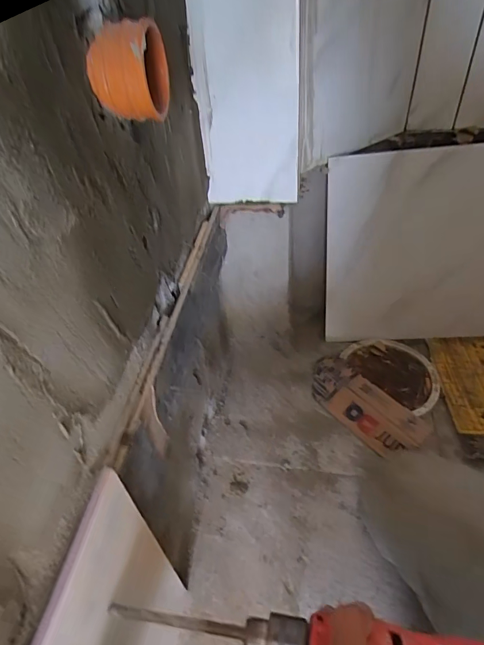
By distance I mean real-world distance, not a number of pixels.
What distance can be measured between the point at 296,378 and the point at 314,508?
0.268 metres

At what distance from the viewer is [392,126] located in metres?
1.186

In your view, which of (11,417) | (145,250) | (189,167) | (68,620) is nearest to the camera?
(11,417)

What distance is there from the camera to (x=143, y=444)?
398mm

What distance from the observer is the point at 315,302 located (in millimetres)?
922

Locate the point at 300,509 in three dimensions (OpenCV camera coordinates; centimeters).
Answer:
(9.5, 30.5, 67.0)

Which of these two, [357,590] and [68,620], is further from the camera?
[357,590]

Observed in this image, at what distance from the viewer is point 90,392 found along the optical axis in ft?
1.077

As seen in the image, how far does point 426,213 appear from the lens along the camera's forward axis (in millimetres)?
759

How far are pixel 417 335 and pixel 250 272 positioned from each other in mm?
437

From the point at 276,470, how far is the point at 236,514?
0.101 metres

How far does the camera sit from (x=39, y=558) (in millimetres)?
279

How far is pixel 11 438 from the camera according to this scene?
24.1 cm

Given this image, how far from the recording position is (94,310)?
0.329 meters

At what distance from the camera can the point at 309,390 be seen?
831mm

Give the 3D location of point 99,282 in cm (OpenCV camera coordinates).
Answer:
(-11.5, -3.2, 33.2)

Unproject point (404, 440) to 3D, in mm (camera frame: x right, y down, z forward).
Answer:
(289, 209, 728)

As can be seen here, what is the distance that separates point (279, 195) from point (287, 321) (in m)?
0.293

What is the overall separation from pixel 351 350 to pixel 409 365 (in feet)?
0.392

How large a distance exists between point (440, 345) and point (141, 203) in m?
0.741

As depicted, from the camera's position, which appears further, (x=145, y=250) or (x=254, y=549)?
(x=254, y=549)

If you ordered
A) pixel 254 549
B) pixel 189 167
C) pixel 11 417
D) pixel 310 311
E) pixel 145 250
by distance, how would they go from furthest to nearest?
pixel 310 311
pixel 254 549
pixel 189 167
pixel 145 250
pixel 11 417

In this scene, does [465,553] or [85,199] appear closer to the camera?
[85,199]
